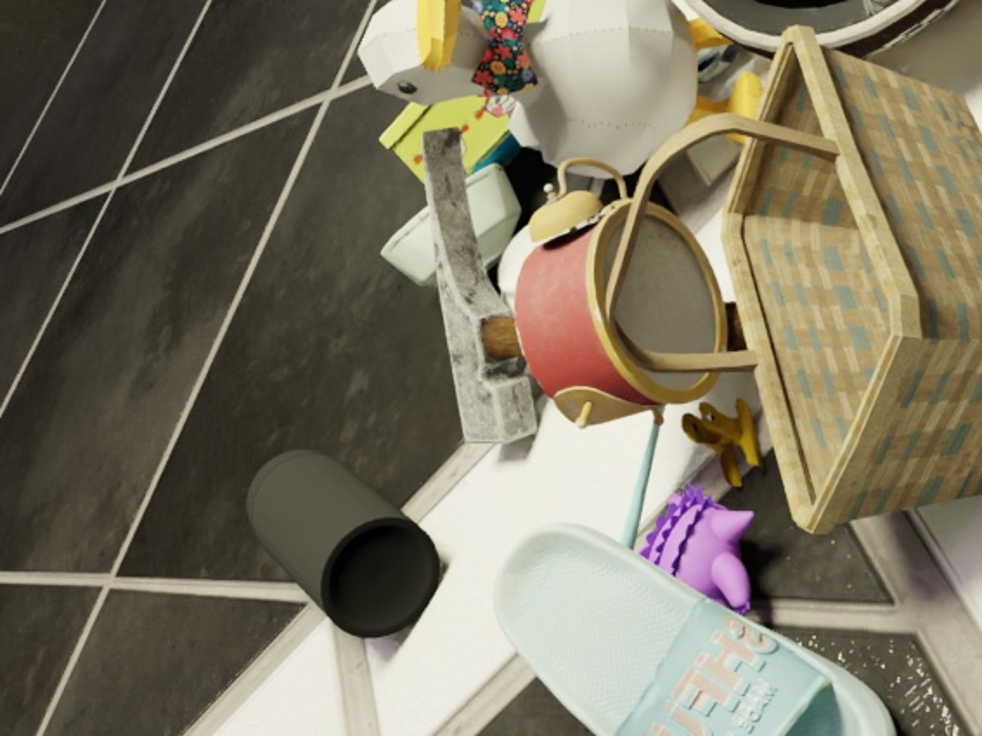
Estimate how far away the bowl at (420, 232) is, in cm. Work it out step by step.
Opposite edges: (384, 259), (505, 170)
Physical size parallel to the image plane ≈ 11.7 cm
Size in pixels = √((505 − 384)² + (259 − 170)²) = 150 px
Focal length ≈ 1590 px
Depth = focal length × physical size / size in pixels = 1590 × 11.7 / 150 = 124.0 cm
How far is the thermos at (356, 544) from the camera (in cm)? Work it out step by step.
Opposite edges: (265, 464), (419, 618)
Physical size parallel to the image plane ≈ 15.9 cm
Size in pixels = √((419 − 265)² + (618 − 464)²) = 218 px
Depth = focal length × physical size / size in pixels = 1590 × 15.9 / 218 = 116.0 cm
